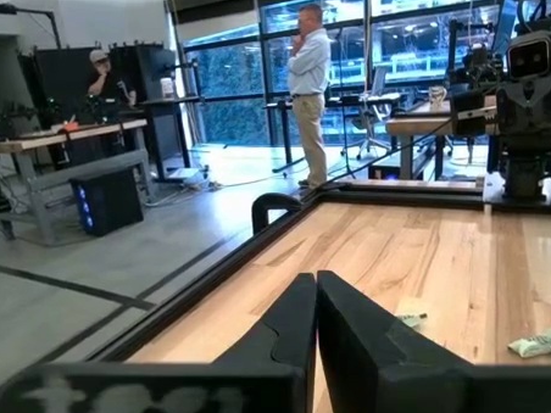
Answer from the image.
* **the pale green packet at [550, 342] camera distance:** 13.9 inches
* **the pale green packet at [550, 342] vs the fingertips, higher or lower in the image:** lower
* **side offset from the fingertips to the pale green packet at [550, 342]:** right: 9.1 inches
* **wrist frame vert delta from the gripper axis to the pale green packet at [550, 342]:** down: 6.6 inches
